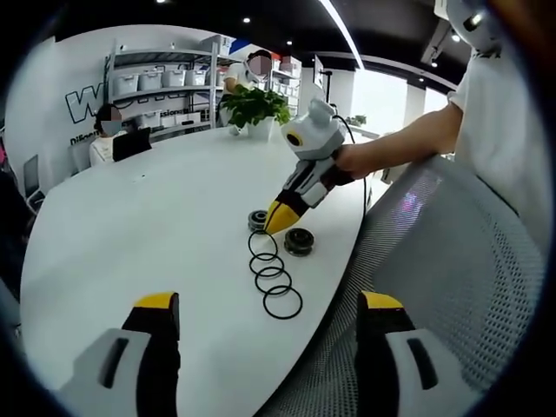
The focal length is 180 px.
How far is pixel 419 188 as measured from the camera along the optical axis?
0.229 meters

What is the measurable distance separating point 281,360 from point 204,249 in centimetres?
17.9

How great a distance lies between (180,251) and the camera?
23.6 centimetres

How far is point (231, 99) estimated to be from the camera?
808 mm

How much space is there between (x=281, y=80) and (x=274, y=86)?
768mm

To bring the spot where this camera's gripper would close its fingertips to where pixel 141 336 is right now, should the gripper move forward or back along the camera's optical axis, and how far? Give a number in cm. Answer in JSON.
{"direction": "back", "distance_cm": 6.5}

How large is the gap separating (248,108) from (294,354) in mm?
943

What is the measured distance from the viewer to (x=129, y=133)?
630 millimetres

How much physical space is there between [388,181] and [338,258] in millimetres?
919

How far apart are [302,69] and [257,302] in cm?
654.0

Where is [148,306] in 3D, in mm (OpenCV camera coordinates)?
(-70, 53, 74)

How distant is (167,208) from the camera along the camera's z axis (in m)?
0.325

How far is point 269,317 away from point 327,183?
18.1 cm

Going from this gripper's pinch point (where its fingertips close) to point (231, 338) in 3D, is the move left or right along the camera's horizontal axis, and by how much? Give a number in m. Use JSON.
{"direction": "left", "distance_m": 0.046}

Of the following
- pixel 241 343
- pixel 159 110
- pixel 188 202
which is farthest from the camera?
pixel 159 110

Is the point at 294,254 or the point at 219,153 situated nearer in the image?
the point at 294,254

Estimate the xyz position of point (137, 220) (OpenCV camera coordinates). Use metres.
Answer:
(-0.265, 0.018, 0.285)

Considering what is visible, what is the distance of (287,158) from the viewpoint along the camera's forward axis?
2.102ft

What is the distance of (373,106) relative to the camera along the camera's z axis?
4229mm

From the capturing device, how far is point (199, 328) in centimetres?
14.8

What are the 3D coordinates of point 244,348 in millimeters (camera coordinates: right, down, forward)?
(-28, 131, 137)

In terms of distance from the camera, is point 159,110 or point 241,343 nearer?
point 241,343

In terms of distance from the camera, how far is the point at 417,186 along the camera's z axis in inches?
9.22

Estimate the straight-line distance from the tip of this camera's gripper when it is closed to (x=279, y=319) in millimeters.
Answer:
76

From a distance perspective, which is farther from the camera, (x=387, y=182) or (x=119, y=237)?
(x=387, y=182)

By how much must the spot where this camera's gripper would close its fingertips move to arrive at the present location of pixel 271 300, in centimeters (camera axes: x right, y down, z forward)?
(-0.7, 4.1, 7.3)

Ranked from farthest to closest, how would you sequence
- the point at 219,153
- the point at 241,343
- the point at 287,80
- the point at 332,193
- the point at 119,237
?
the point at 287,80, the point at 219,153, the point at 332,193, the point at 119,237, the point at 241,343
